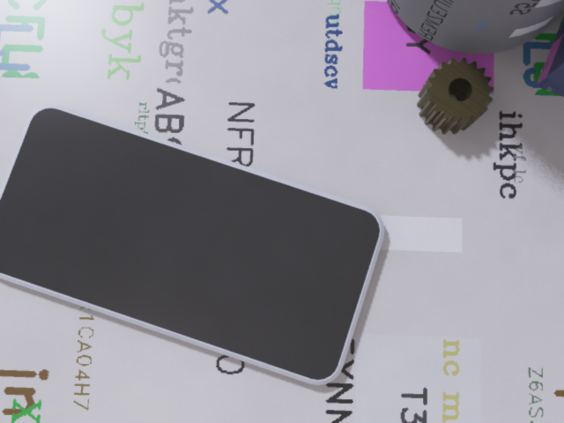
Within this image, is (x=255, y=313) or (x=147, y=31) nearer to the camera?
(x=255, y=313)

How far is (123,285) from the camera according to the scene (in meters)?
0.259

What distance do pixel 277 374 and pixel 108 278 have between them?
0.237 ft

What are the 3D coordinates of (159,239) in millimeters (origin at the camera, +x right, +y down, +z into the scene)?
(-46, 10, 261)

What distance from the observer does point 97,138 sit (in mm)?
266

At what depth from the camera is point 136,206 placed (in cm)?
26.3

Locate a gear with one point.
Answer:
(461, 88)

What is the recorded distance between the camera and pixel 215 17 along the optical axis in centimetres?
28.0

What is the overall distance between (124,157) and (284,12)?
8.6cm

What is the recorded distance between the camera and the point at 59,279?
26.0cm

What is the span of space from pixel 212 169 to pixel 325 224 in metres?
0.047

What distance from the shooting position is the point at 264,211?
262mm

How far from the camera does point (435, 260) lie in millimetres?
268

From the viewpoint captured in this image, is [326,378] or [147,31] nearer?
[326,378]

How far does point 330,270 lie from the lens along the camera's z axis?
260 millimetres

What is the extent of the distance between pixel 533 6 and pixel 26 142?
0.187 meters

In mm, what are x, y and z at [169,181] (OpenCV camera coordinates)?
(-42, -11, 264)
